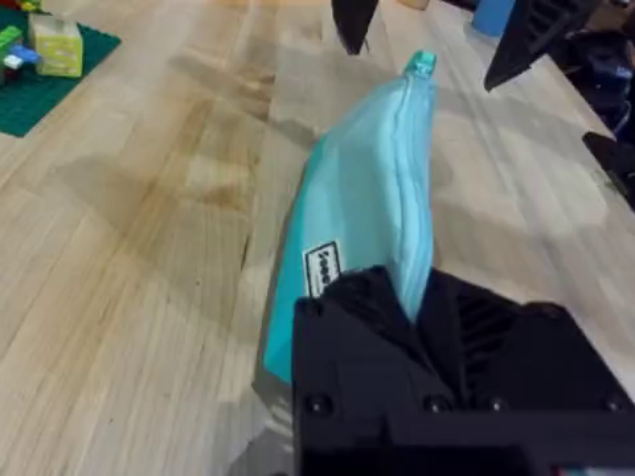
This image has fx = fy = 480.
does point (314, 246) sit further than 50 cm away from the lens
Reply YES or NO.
NO
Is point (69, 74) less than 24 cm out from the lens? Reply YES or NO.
NO
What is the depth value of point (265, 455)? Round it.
around 20 cm
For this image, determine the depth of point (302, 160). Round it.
around 37 cm
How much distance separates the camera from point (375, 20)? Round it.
around 67 cm
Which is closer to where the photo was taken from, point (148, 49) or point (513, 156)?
point (148, 49)
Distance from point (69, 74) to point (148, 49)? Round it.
around 9 cm
